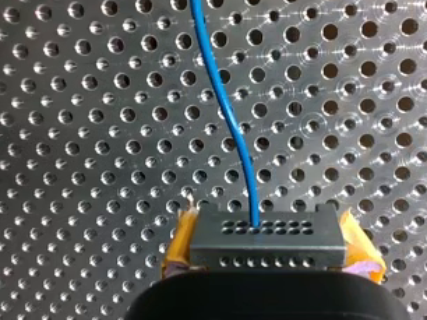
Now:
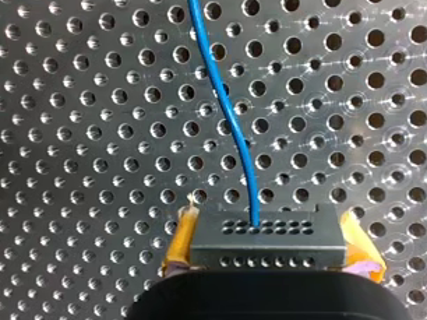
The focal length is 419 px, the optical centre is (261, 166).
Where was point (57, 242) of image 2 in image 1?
[59, 221]
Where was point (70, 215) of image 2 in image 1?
[71, 197]
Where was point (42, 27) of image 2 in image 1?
[43, 11]
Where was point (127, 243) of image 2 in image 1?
[129, 222]
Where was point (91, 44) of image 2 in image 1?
[93, 29]
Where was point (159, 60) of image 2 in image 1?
[162, 46]
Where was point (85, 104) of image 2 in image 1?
[87, 87]
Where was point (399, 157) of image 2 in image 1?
[387, 138]
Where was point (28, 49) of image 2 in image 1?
[28, 33]
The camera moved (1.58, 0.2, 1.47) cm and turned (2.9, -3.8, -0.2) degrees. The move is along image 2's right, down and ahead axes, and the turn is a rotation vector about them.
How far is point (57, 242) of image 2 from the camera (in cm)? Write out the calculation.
In image 1: (59, 221)
Lens distortion: small
With the camera's turn undone = (59, 221) rotated by (-2.9, 3.8, 0.2) degrees = (91, 240)
Disparity in x = 91 − 57 = 34 px
Pixels from centre = 91 − 261 = -170 px
Depth = (focal length × move right − pixels from centre × move ahead) ÷ disparity = (419 × 1.58 − (-170) × 1.47) ÷ 34 = (662.02 − (-249.9)) ÷ 34 = 911.92 ÷ 34 = 26.8 cm
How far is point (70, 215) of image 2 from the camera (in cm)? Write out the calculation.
In image 1: (71, 197)
Lens distortion: small
With the camera's turn undone = (71, 197) rotated by (-2.9, 3.8, 0.2) degrees = (103, 217)
Disparity in x = 103 − 70 = 33 px
Pixels from centre = 103 − 261 = -158 px
Depth = (focal length × move right − pixels from centre × move ahead) ÷ disparity = (419 × 1.58 − (-158) × 1.47) ÷ 33 = (662.02 − (-232.26)) ÷ 33 = 894.28 ÷ 33 = 27.1 cm
